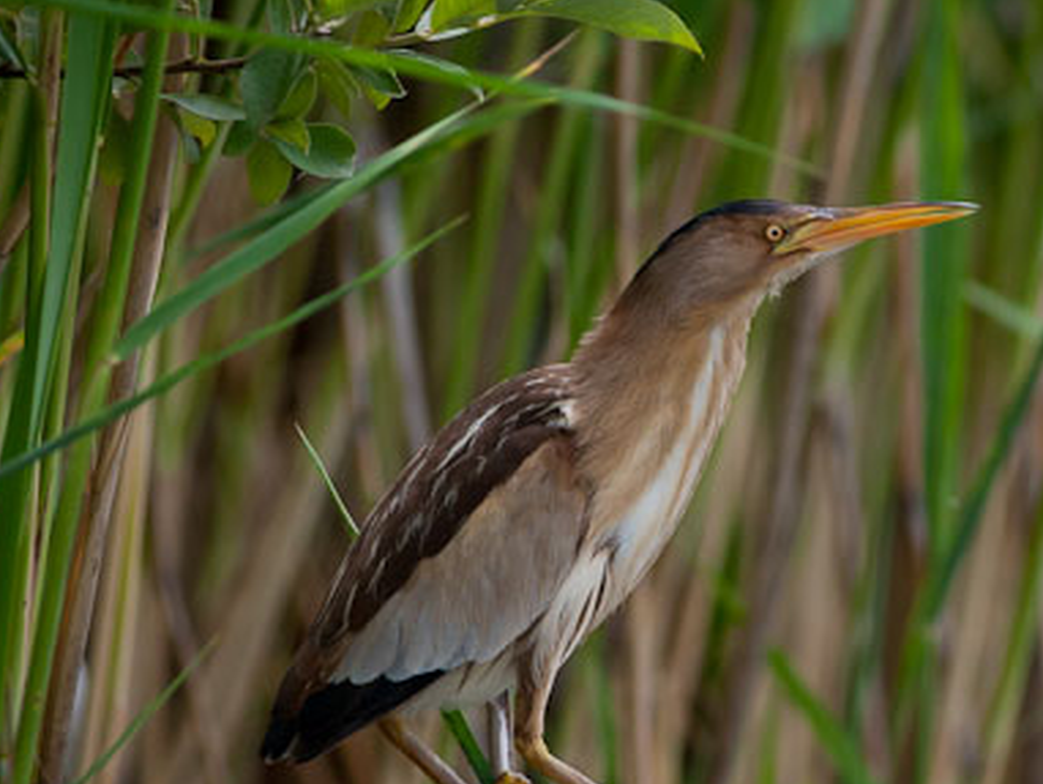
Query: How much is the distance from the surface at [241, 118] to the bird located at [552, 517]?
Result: Looks like 0.152 m.
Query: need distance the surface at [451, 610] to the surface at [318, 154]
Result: Close to 0.137 m.
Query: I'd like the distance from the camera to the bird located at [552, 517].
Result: Approximately 0.880 m.
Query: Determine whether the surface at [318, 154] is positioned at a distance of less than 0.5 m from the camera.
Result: no
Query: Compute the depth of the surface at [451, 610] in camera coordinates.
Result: The surface at [451, 610] sits about 0.862 m away.
